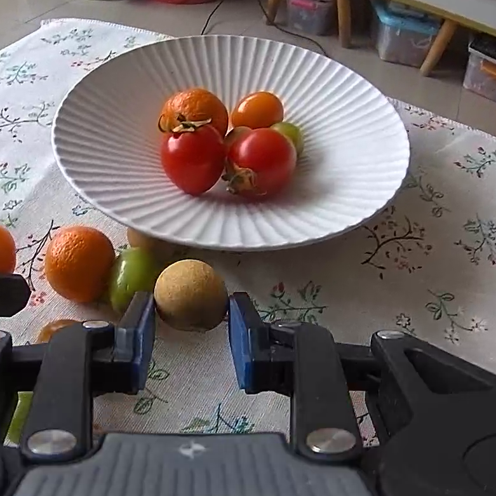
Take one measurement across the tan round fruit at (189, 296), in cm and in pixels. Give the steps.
Physical size: about 2.1 cm
Opposite edges: (187, 330), (193, 259)
Size in pixels = sqrt((193 - 187)^2 + (330 - 259)^2) = 71 px
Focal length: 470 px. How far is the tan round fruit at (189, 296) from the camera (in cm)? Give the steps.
Depth = focal length * physical size / size in pixels = 470 * 2.1 / 71 = 13.9 cm
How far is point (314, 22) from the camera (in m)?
1.151
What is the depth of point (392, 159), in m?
0.246
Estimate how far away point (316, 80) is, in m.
0.318
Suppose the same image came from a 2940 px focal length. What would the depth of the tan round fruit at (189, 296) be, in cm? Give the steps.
Depth = focal length * physical size / size in pixels = 2940 * 2.1 / 71 = 87.0 cm
